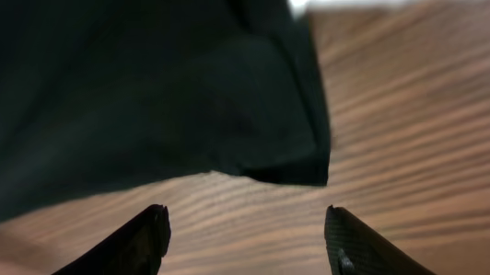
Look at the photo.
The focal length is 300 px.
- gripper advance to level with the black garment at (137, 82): 6.6 centimeters.
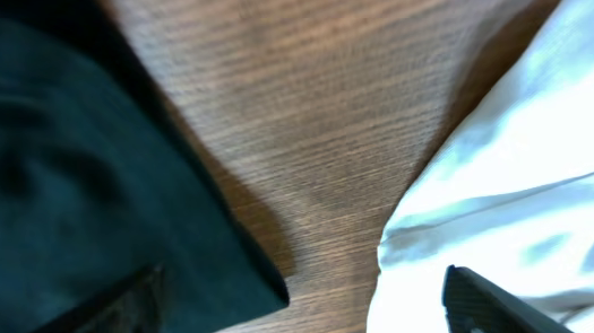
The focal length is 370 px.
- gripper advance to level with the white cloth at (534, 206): 3.7 centimeters.
